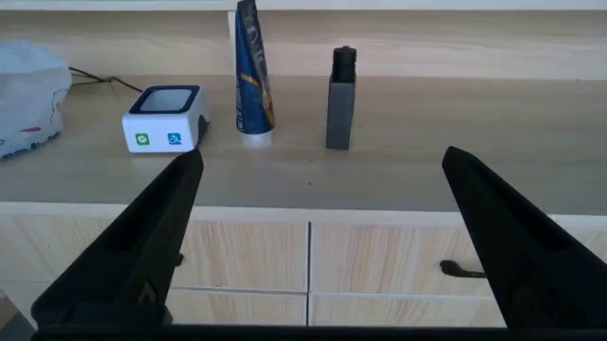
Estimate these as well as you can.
Q: From this vantage point, how far off is point x=553, y=316? I need it in cm. Answer in JSON.
A: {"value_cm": 6.9}
Q: Which is further into the scene, point x=476, y=36 or point x=595, y=278? Answer in JSON.
A: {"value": "point x=476, y=36"}
Q: Point x=52, y=42 farther than point x=473, y=171 by? I need it in cm. Answer in JSON.
A: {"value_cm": 59.9}
Q: Can you tell me whether point x=119, y=26 or point x=145, y=276 is closer to the camera? Answer in JSON.
A: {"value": "point x=145, y=276"}
Q: What is the true 3D distance from point x=476, y=36 to point x=145, y=276? I need it in cm. Answer in JSON.
A: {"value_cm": 74.9}
Q: What is the true 3D distance from point x=473, y=171 to point x=119, y=26? I need it in cm. Answer in JSON.
A: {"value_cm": 79.5}
